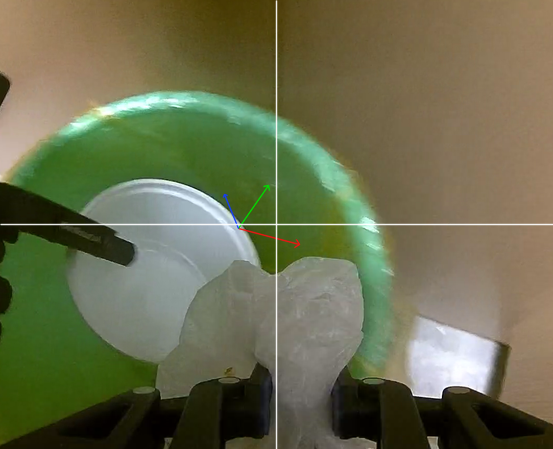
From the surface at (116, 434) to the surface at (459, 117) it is 20 centimetres.
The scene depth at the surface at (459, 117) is 18 centimetres.
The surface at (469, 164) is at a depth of 21 centimetres.
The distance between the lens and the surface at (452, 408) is 7 centimetres.
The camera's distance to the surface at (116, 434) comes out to 6 centimetres.
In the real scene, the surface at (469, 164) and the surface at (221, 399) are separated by 19 centimetres, point to point.
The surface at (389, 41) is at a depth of 17 centimetres.
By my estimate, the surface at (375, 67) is 19 centimetres from the camera.
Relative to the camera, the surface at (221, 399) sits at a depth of 8 centimetres.
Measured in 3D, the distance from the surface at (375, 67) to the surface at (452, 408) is 17 centimetres.
